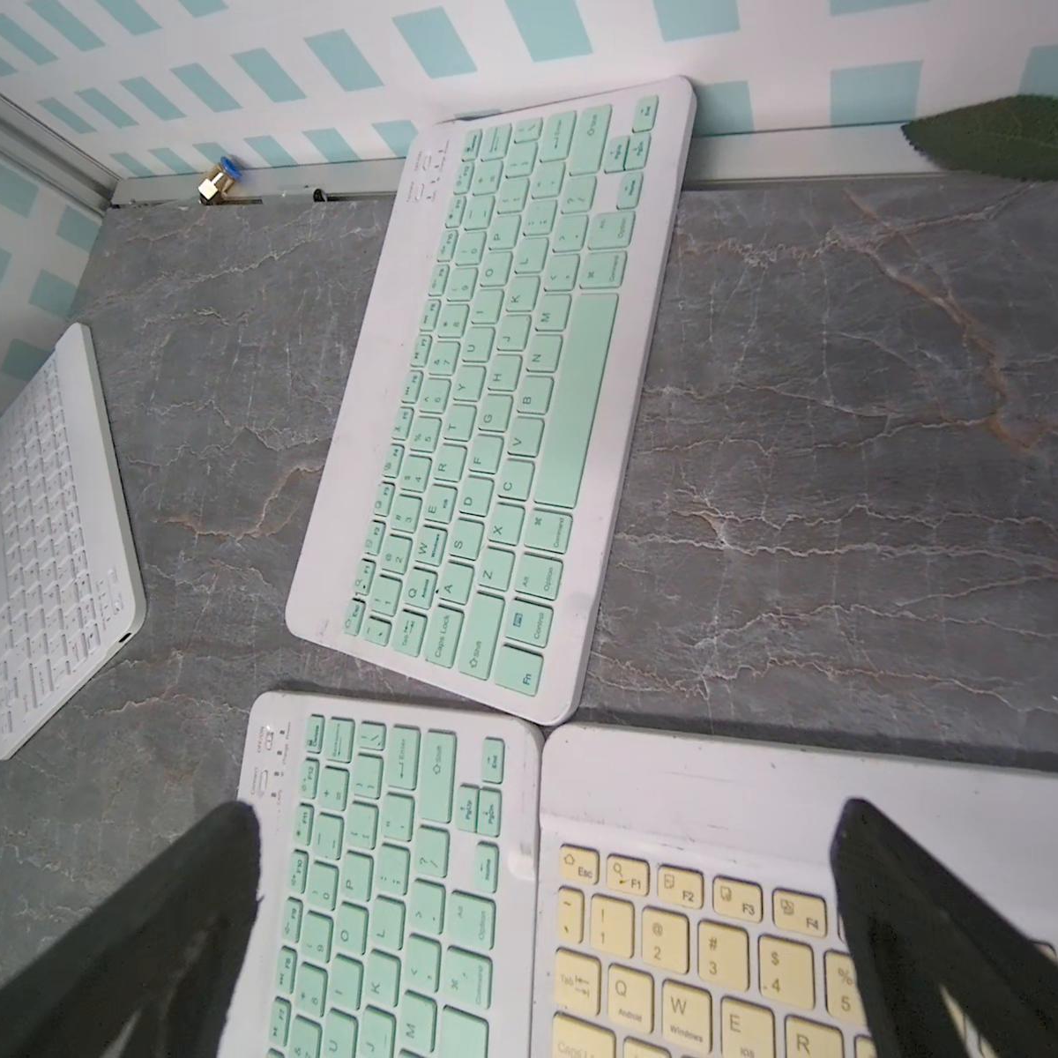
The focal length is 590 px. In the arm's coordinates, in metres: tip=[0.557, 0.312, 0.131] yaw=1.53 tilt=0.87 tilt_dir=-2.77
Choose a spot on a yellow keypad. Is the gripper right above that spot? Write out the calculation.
Yellow keypad: pixel (679, 883)
Going straight down, the gripper lands at: (692, 787)
Offset right in the picture ≈ -0.006 m
Offset up in the picture ≈ -0.026 m
Picture right, in the arm's axes = (cos(yaw), sin(yaw)) = (cos(1.53), sin(1.53)) = (0.041, 0.999)
Picture up, in the arm's axes = (-sin(yaw), cos(yaw)) = (-0.999, 0.041)
Move = offset right · picture right + offset up · picture up = -0.006 · (0.041, 0.999) + (-0.026) · (-0.999, 0.041) = (0.026, -0.007) m
Target = tip + move = (0.557, 0.312) + (0.026, -0.007) = (0.583, 0.305) m
Distance to move = √(0.026² + (-0.007)²) = 0.027 m
Lined up (within 0.02 m)? 0.027 ≥ 0.02, so no
